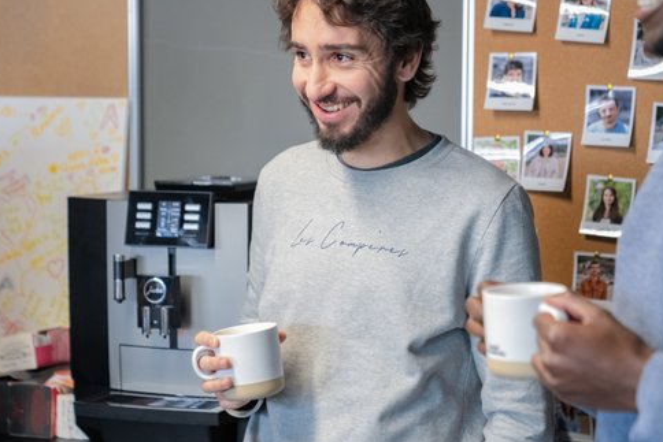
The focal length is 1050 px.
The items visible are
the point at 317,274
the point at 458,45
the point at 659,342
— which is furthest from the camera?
the point at 458,45

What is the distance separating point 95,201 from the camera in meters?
2.13

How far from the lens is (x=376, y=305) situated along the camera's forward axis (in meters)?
1.60

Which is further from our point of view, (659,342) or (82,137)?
(82,137)

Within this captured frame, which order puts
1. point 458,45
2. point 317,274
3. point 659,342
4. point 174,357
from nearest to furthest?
1. point 659,342
2. point 317,274
3. point 174,357
4. point 458,45

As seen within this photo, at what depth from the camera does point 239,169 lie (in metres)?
2.72

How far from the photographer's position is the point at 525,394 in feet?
5.08

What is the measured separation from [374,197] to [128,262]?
627 mm

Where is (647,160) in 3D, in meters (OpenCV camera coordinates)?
(0.70, -0.13, 2.33)

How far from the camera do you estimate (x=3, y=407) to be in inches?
89.6

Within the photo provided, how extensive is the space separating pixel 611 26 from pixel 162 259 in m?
1.12

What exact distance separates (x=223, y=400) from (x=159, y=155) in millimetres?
1262

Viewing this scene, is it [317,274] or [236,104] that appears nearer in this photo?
[317,274]

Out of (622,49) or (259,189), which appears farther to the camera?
(622,49)

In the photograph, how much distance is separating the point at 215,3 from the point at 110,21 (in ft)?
0.94

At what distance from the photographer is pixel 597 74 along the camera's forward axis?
234cm

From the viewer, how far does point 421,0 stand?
180cm

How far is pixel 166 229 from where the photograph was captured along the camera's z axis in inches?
80.0

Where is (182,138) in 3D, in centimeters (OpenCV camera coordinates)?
(-39, -22, 275)

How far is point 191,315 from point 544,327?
3.98ft

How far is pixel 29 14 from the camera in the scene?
281 cm

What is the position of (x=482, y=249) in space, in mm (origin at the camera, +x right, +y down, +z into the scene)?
(228, 43, 1578)

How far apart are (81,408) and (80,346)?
6.0 inches
